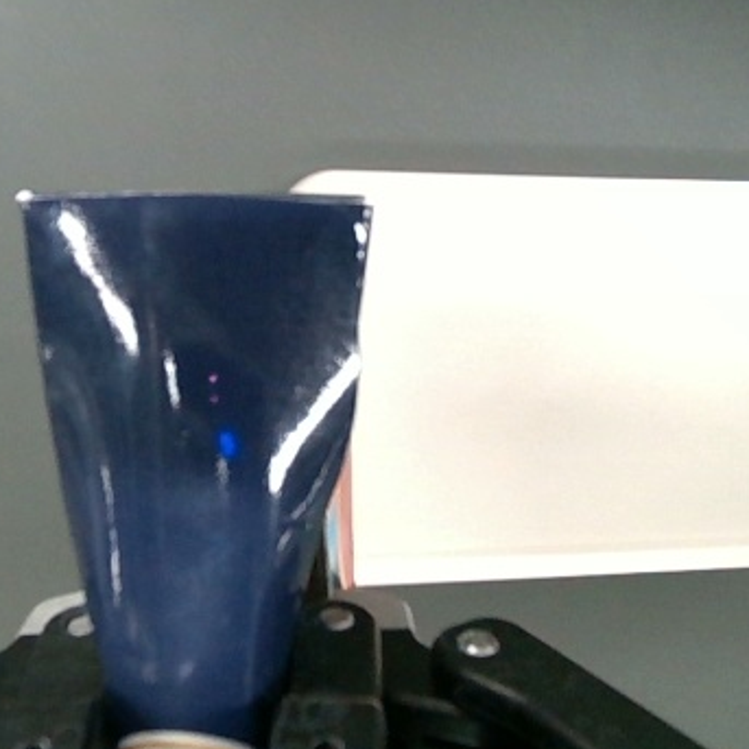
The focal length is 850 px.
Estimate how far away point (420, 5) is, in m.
0.461
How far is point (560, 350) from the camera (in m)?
0.502
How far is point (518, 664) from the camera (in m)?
0.103
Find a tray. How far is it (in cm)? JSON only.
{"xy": [605, 381], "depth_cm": 50.9}
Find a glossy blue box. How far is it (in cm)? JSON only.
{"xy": [201, 433], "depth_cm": 9.6}
